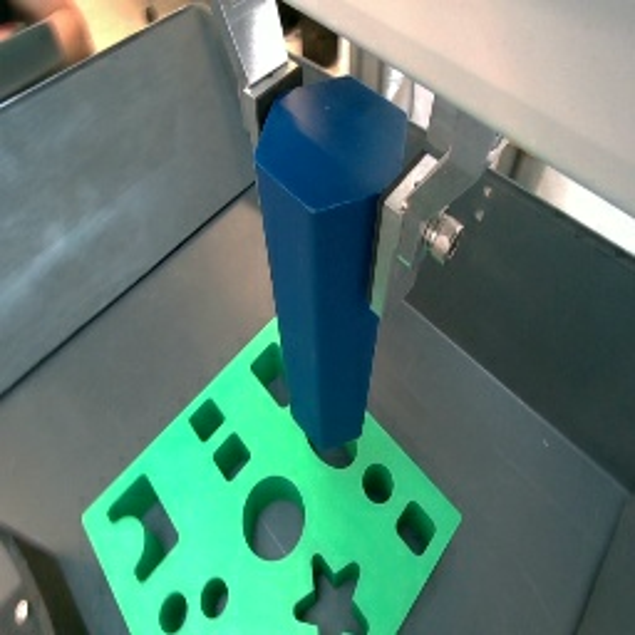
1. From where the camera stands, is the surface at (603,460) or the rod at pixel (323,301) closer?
The rod at pixel (323,301) is nearer.
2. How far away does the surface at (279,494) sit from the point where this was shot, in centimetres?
The camera is 36.8cm from the surface at (279,494).
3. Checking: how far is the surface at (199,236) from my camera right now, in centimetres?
The depth is 55.3cm.
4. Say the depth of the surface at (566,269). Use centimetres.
33.4cm.
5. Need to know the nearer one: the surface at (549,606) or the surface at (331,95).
It looks like the surface at (331,95) is nearer.
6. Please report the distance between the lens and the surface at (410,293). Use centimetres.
I'd estimate 47.4cm.
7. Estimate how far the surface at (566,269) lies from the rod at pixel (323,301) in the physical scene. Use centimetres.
Just about 29.3cm.
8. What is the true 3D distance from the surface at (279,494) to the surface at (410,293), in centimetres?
Approximately 23.8cm.
